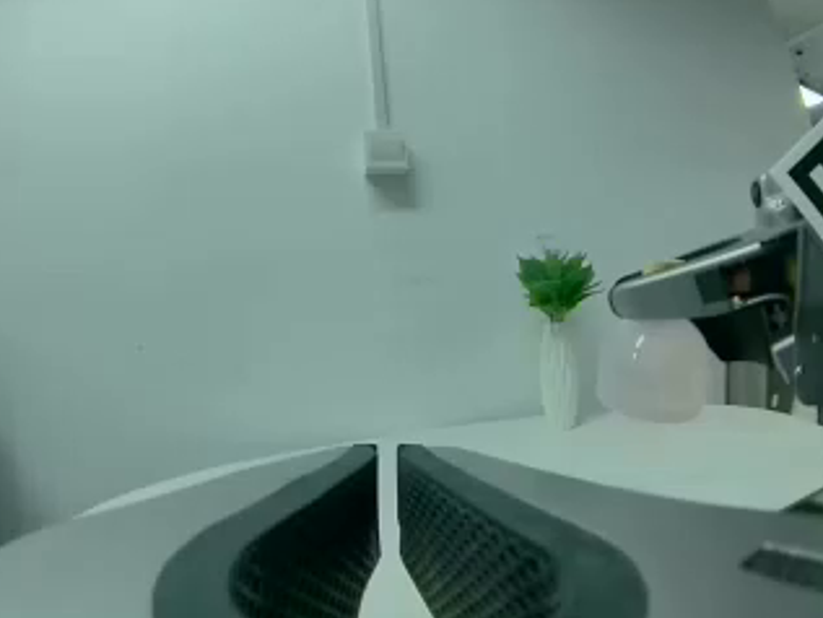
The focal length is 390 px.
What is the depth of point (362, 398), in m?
0.77
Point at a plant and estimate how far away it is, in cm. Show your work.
Pixel: (556, 281)
Edge pixels: (548, 251), (570, 312)
Span in pixels = √((570 − 548)² + (312 − 251)²) = 65 px
True span ≈ 12.2 cm
Depth = focal length × true span / span in pixels = 390 × 12.2 / 65 = 73.2 cm
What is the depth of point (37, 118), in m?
0.72
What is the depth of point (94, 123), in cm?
73.9
